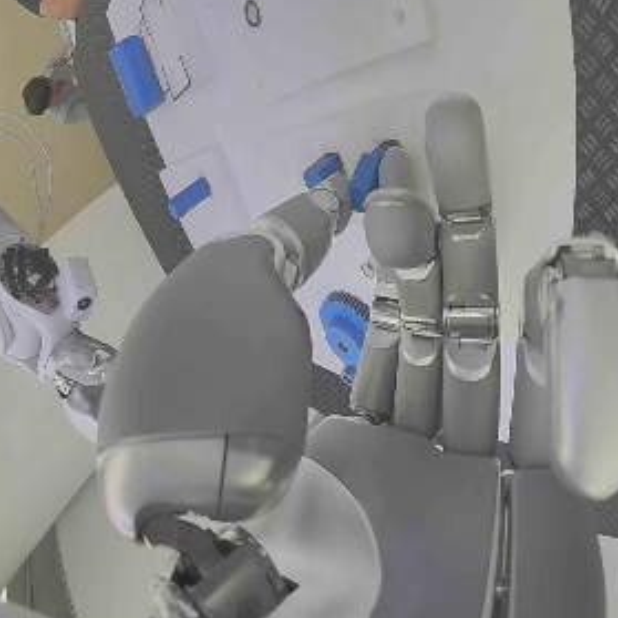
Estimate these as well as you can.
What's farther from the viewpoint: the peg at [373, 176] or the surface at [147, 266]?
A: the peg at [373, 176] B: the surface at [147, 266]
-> B: the surface at [147, 266]
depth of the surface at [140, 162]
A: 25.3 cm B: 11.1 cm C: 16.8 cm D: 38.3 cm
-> D: 38.3 cm
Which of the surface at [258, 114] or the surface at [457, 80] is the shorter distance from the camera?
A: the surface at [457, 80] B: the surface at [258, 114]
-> A: the surface at [457, 80]
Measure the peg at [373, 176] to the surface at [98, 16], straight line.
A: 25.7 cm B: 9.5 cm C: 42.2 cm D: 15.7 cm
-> C: 42.2 cm
